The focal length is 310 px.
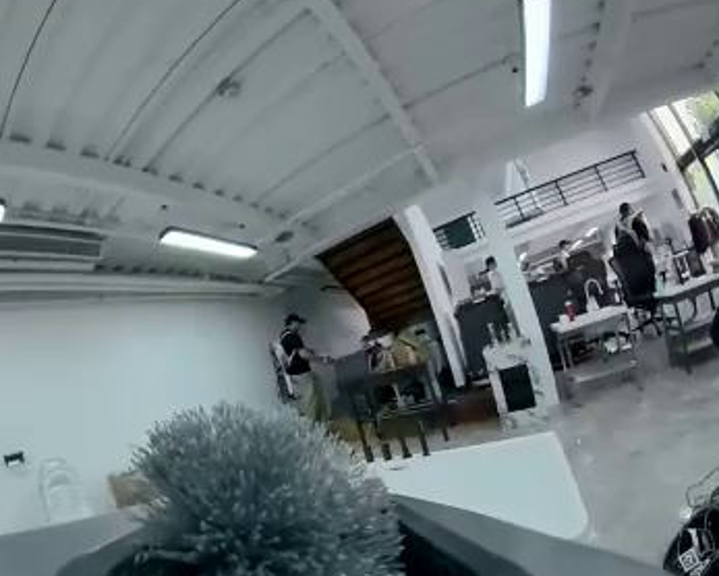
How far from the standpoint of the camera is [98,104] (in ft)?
4.312

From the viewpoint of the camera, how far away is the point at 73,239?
188.6 cm

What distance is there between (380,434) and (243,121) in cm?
334.9

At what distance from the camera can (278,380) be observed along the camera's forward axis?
4.148 m

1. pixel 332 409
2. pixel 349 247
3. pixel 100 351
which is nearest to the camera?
pixel 100 351

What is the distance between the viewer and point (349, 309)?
6.676 m

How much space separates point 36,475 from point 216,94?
125.75 inches

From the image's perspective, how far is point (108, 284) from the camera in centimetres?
235.0

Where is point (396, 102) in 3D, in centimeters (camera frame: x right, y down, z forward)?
(30.4, -136.0, 221.9)

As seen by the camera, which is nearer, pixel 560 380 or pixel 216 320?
pixel 560 380

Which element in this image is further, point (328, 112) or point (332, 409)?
point (332, 409)

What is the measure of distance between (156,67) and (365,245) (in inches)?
133.67

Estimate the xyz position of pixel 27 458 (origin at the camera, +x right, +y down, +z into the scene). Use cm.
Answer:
(-261.5, 129.3, 140.2)

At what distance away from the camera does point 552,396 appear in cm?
273.7

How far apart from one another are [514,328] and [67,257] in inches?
166.52

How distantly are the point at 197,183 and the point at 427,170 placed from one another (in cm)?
228.5

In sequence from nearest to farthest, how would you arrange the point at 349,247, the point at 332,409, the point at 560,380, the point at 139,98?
the point at 139,98
the point at 560,380
the point at 332,409
the point at 349,247

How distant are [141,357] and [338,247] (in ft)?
9.799

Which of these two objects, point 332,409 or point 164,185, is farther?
point 332,409

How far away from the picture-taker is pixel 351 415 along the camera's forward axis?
12.212 feet

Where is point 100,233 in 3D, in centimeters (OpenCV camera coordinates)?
(-207.2, -53.0, 204.5)

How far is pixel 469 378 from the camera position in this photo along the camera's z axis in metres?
3.494

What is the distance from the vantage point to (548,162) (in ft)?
23.294
